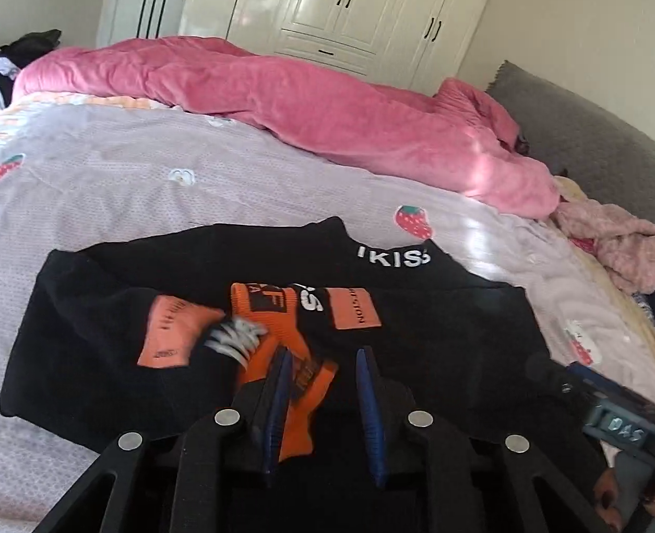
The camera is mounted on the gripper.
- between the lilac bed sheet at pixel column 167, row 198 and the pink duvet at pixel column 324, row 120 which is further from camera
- The pink duvet
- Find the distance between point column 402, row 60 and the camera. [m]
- 2.307m
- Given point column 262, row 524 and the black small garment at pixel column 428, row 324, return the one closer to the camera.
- Point column 262, row 524
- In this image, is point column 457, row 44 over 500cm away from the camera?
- Nope
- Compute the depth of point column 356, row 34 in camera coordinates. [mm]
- 2108mm
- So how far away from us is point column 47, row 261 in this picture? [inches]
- 7.4in
